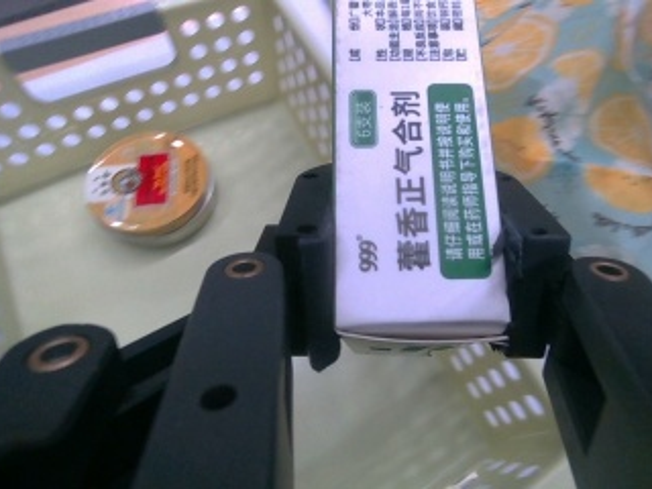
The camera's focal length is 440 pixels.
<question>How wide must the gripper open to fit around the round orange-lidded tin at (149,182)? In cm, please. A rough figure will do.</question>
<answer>Something like 7 cm.</answer>
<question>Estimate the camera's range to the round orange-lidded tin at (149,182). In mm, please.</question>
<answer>I'd say 255 mm.</answer>
